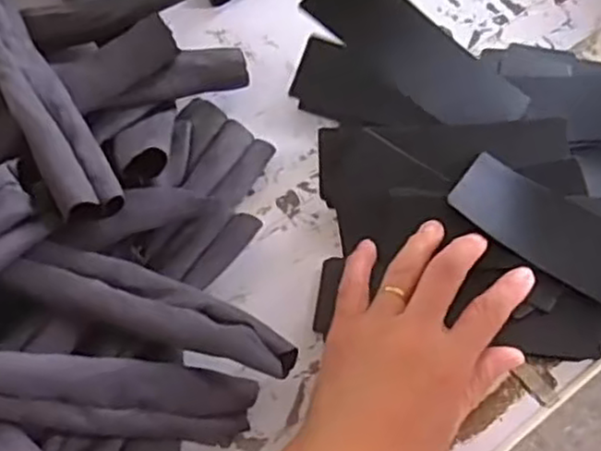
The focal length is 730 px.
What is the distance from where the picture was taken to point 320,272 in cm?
43.3

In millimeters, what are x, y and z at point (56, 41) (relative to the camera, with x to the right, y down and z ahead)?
(-157, -119, 486)

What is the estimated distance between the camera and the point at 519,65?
466 millimetres

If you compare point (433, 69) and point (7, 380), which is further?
point (433, 69)

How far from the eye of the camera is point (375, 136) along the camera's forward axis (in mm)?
435

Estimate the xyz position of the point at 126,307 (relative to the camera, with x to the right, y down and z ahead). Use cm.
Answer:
(-8.8, 4.2, 37.7)

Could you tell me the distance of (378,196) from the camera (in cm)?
43.3

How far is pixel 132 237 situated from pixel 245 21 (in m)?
0.198

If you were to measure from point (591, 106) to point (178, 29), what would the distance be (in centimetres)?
28.4

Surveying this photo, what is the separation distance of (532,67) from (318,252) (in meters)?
0.183

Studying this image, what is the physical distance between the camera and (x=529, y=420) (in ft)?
1.281

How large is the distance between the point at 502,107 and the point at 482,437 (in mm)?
199

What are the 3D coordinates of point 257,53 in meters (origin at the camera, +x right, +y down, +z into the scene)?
(-0.029, -0.119, 0.511)

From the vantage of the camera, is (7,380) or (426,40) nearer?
(7,380)

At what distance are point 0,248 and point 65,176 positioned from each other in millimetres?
48

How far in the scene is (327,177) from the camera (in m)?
0.450

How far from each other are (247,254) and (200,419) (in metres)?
0.106

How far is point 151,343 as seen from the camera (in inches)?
14.78

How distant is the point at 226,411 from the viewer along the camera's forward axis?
38.3cm

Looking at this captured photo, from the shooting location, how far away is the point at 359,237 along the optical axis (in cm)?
43.9
